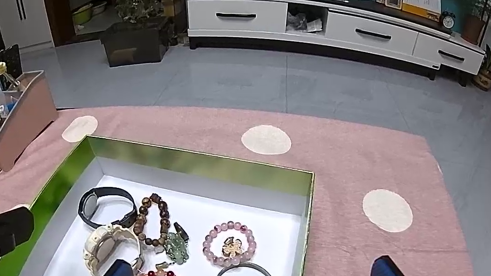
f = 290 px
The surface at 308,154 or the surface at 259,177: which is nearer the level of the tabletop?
the surface at 308,154

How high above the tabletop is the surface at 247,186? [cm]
around 3.7 cm

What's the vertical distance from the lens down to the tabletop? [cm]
around 27.2 cm

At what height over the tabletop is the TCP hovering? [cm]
around 15.1 cm

